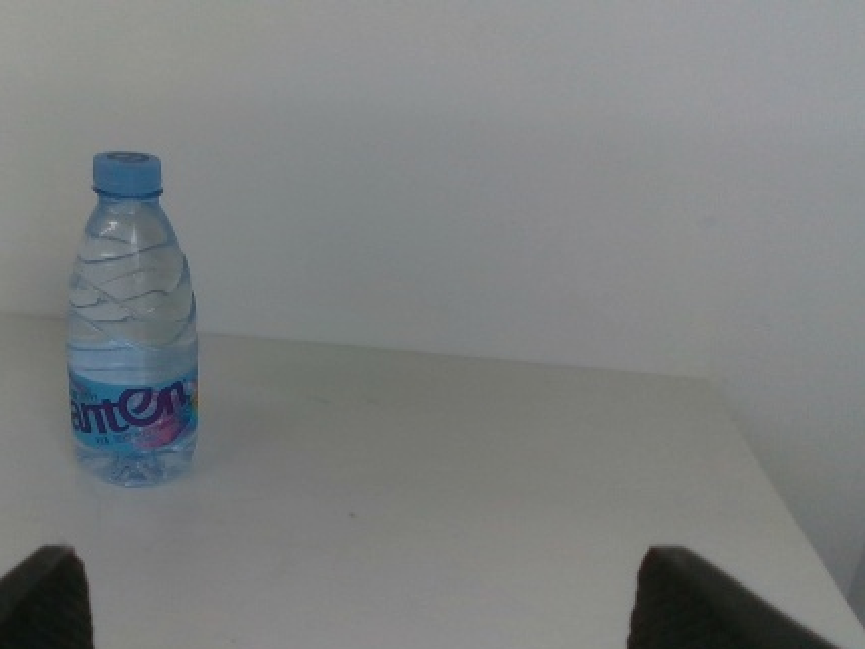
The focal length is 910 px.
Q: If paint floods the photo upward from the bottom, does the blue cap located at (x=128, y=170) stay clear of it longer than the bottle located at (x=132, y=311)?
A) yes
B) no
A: A
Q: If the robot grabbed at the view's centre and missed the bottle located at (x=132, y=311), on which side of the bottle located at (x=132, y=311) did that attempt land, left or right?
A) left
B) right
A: B
